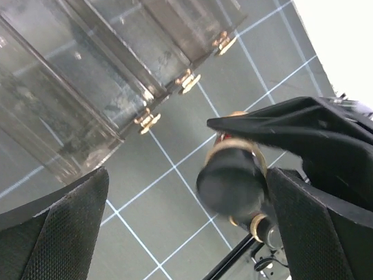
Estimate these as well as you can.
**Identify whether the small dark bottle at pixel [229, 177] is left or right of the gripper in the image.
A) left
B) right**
B

